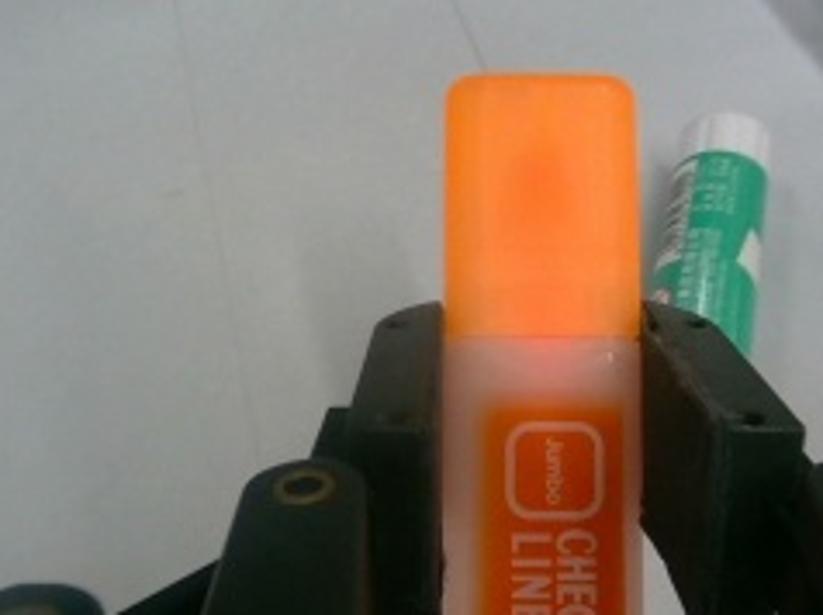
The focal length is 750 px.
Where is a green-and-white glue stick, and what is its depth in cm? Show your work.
Pixel: (703, 274)
Opposite edges: (669, 226), (759, 236)
Apparent size = sqrt((759 - 669)^2 + (236 - 226)^2) = 91 px
Real size ≈ 2.1 cm
Distance = focal length * real size / apparent size = 750 * 2.1 / 91 = 17.3 cm
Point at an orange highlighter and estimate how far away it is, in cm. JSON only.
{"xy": [541, 267], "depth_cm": 8.5}
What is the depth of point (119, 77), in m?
0.241
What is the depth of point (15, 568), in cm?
16.7
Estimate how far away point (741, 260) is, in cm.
17.7
